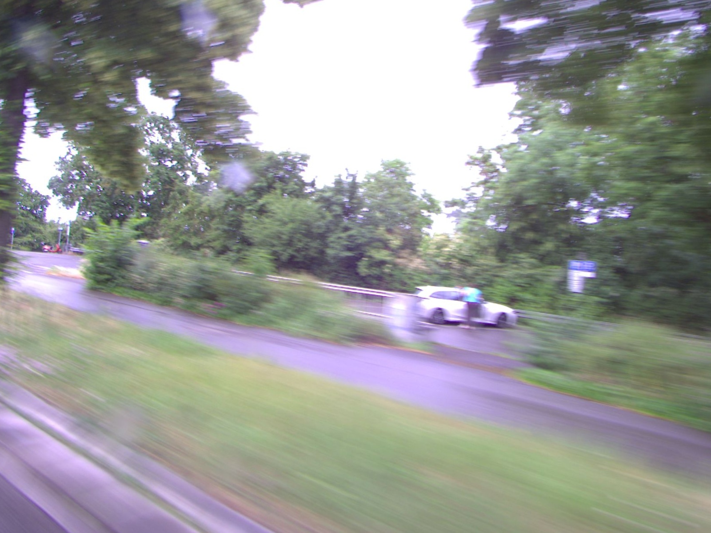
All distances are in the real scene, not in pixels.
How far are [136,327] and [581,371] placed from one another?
6.99 metres

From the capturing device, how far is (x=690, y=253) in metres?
19.2

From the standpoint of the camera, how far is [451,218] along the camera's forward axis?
43.7m

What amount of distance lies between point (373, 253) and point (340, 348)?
1666 centimetres

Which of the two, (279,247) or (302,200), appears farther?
(302,200)

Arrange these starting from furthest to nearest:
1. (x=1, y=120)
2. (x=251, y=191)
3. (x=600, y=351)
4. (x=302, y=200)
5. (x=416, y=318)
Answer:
(x=302, y=200), (x=251, y=191), (x=416, y=318), (x=1, y=120), (x=600, y=351)

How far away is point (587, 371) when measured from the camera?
660cm

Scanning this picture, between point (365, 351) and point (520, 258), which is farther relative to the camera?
point (520, 258)

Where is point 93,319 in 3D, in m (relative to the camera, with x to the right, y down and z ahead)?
(-4.38, 0.86, 7.55)

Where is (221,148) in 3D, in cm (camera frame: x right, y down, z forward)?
(-252, -213, 843)

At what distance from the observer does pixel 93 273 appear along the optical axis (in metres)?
13.3

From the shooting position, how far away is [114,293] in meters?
13.0

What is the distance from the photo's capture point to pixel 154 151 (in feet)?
133

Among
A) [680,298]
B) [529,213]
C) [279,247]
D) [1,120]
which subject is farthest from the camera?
[279,247]

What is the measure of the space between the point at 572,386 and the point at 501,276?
52.2 feet

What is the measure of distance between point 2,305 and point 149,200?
41652mm

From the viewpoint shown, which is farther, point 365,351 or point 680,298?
point 680,298

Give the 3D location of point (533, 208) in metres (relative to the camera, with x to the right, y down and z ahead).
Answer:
(9.16, -2.88, 22.25)

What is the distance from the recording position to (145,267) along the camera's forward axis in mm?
13181

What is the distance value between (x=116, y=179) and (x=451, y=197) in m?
33.1

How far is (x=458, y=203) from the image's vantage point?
125 feet

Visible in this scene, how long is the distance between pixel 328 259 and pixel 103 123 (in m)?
16.9

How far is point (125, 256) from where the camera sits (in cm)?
1397
